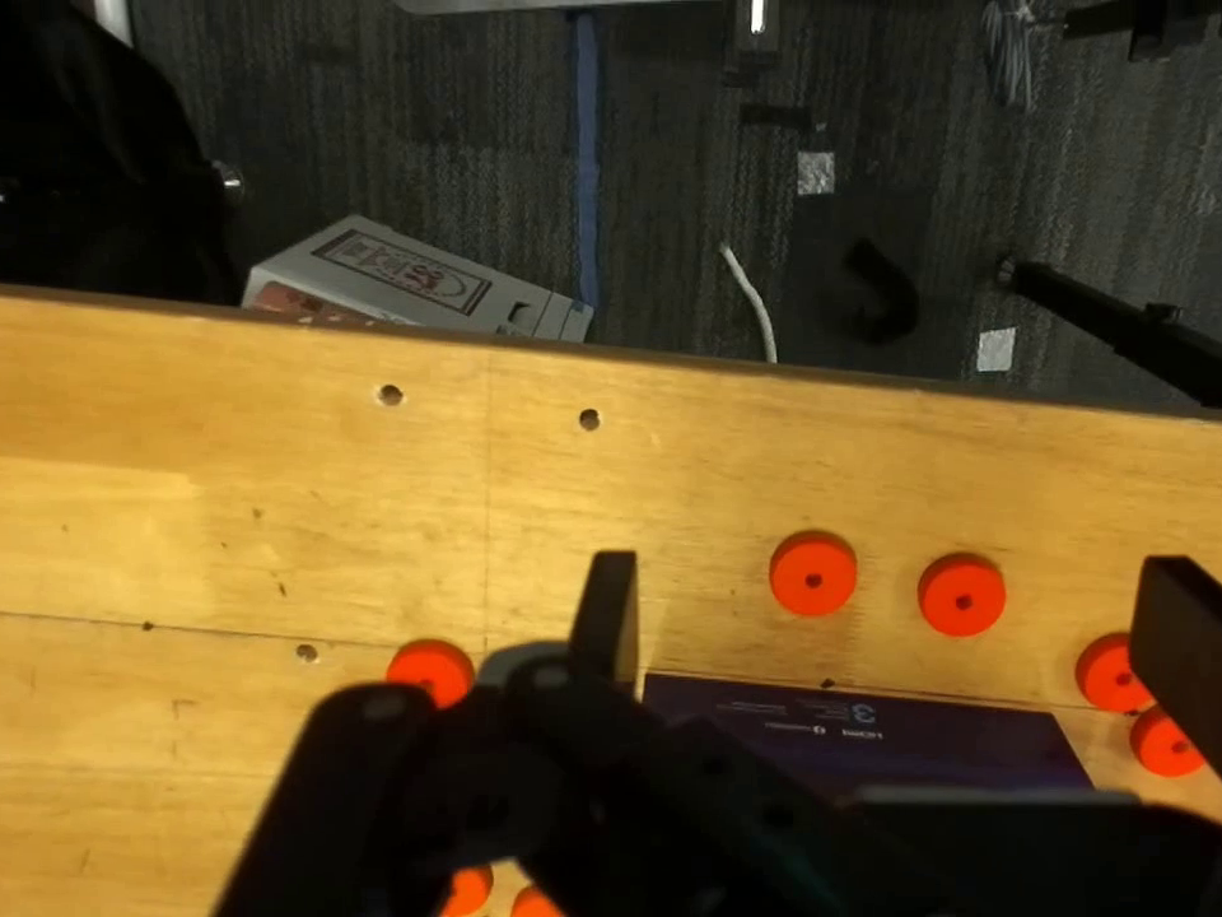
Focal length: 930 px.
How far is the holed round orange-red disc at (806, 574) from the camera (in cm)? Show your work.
Real span ≈ 3.6 cm
Opposite edges: (770, 574), (856, 574)
Span in the image = 856 − 770 = 86 px
Depth = focal length × real span ÷ span in the image = 930 × 3.6 ÷ 86 = 38.9 cm
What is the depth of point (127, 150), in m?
1.022
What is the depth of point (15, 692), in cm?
42.3
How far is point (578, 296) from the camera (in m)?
1.224
